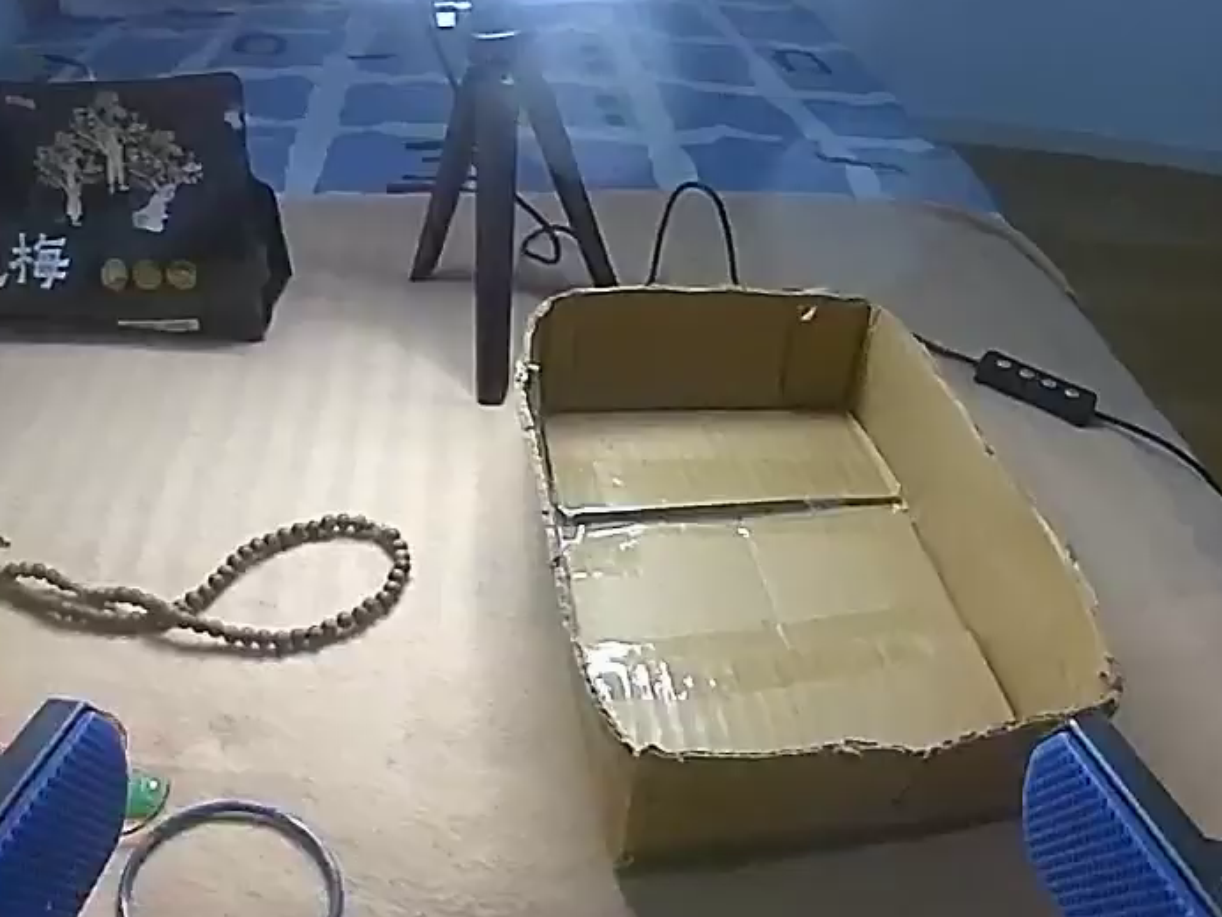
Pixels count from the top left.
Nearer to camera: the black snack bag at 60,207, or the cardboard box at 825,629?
the cardboard box
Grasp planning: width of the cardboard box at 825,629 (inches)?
7.3 inches
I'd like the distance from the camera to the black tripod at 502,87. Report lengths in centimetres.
51.6 centimetres
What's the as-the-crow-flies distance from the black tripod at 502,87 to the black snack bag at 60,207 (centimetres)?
24.6 centimetres
